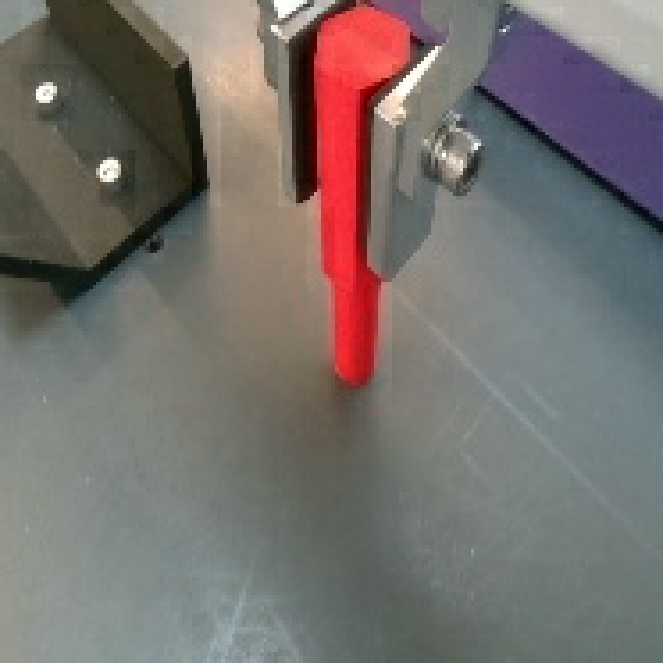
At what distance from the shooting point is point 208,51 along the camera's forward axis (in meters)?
0.271

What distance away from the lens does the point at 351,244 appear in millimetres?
151

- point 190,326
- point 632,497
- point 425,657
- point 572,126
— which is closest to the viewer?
point 425,657

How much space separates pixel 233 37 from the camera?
277 millimetres

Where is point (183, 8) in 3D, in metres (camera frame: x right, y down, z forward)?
(-0.077, -0.126, 0.285)

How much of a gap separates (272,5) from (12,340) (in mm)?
143

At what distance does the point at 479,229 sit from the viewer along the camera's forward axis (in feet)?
0.750

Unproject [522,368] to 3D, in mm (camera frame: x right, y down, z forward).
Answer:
(69, 10, 203)

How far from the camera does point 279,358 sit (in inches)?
7.97

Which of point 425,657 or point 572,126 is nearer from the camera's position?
point 425,657

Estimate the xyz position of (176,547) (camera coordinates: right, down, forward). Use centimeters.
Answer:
(-4.9, 5.1, 17.4)

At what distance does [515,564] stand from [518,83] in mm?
155

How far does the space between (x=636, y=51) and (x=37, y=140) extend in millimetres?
239

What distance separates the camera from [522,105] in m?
0.248

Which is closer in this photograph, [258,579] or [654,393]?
[258,579]

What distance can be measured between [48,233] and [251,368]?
87 mm

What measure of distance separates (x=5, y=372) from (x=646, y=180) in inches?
9.92

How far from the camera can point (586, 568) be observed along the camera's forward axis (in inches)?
6.84

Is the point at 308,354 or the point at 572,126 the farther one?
the point at 572,126

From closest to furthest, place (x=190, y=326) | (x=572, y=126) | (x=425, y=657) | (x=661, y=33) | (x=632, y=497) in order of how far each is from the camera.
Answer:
1. (x=661, y=33)
2. (x=425, y=657)
3. (x=632, y=497)
4. (x=190, y=326)
5. (x=572, y=126)

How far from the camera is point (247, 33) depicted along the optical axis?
27.8cm

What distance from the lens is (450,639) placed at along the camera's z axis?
6.49 inches

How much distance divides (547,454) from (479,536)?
34 mm
